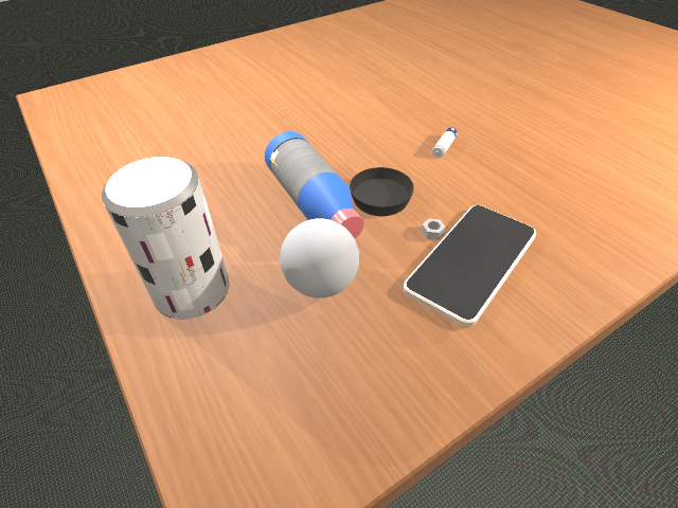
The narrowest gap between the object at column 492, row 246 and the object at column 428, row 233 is 0.004 m.
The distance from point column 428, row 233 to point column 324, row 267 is 0.134 m.
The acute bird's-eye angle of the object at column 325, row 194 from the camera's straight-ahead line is 27 degrees.
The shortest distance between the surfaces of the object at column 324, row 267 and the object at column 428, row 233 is 0.084 m.
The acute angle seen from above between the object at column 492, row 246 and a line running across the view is 52 degrees.
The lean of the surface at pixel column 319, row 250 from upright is 57 degrees.
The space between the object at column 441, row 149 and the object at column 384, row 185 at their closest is 0.067 m.
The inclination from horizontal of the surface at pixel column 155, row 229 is 90 degrees.
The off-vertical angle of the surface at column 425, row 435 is 90 degrees.
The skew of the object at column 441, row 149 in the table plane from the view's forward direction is 30 degrees.
